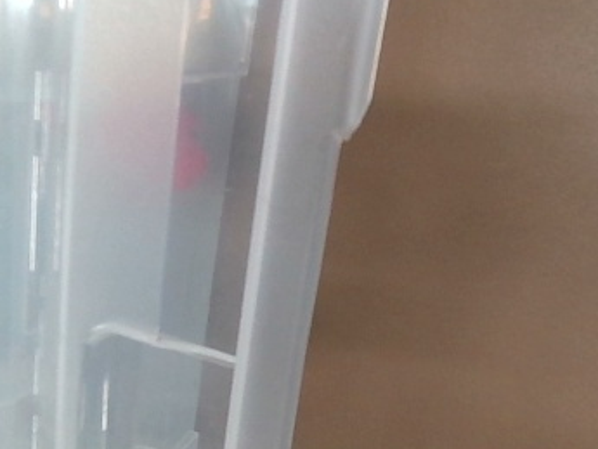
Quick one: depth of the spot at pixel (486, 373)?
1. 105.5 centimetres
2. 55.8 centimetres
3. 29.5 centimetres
3. 29.5 centimetres
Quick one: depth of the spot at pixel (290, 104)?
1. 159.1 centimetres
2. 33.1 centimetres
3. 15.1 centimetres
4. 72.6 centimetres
3. 15.1 centimetres
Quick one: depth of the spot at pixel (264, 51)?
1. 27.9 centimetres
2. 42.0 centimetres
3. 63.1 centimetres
1. 27.9 centimetres
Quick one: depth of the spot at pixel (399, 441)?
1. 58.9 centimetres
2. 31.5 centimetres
2. 31.5 centimetres
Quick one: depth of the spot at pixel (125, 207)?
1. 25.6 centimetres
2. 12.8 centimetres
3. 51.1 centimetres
1. 25.6 centimetres
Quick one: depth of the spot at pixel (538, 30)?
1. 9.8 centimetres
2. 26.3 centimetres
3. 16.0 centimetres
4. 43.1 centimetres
2. 26.3 centimetres
